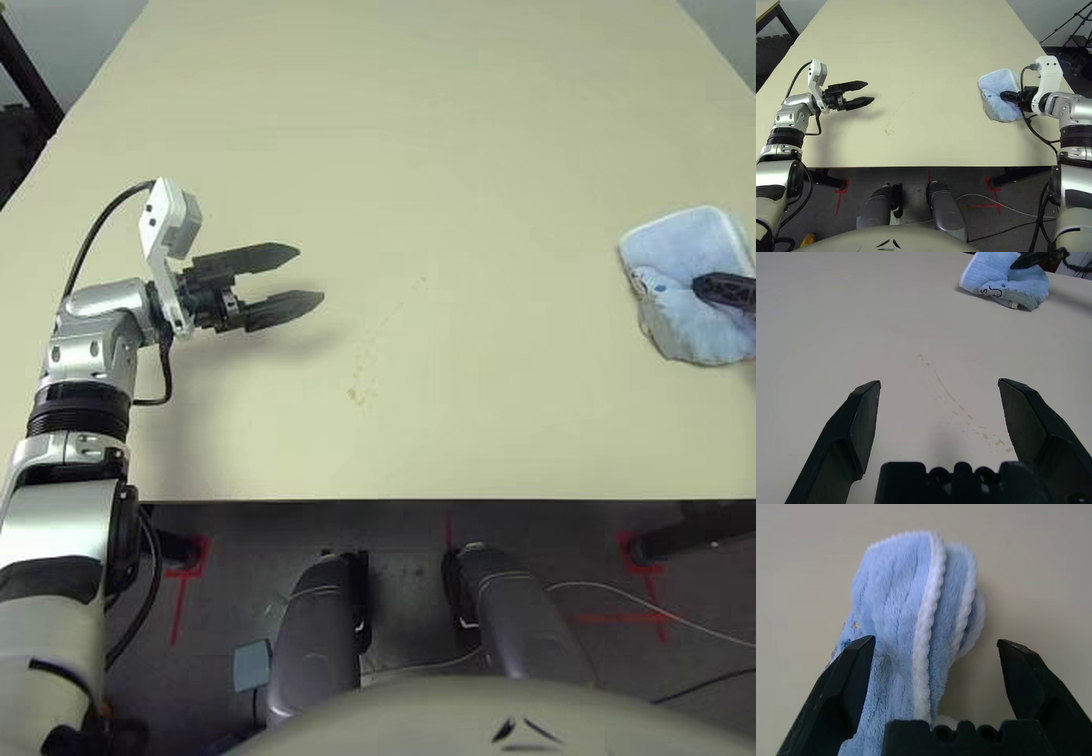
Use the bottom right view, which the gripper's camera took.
the depth at the spot at pixel [938, 668]? Report lengths in inches.
4.6in.
closer one? the spot at pixel [880, 587] / the spot at pixel [1034, 660]
The spot at pixel [1034, 660].
How much farther from the viewer is the spot at pixel [934, 664] than the spot at pixel [860, 674]? Report lengths in inches.
0.8in.
